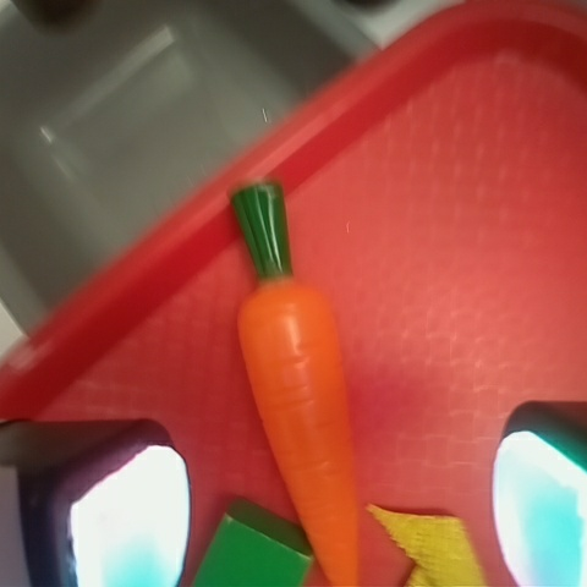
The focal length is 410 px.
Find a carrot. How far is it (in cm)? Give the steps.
Location: (286, 318)
Edge pixels: (254, 396), (342, 376)
Apparent size = √((342 − 254)² + (396 − 376)²) = 90 px
Actual size ≈ 2.7 cm
Depth = focal length × actual size / apparent size = 410 × 2.7 / 90 = 12.3 cm
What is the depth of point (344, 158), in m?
0.141
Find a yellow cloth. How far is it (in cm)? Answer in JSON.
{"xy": [435, 541], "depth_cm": 12.4}
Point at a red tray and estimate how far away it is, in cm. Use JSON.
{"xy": [509, 202], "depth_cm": 13.9}
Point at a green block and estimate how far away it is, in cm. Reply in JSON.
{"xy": [257, 549], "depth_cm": 11.9}
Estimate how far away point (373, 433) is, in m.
0.128
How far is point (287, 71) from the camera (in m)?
0.151
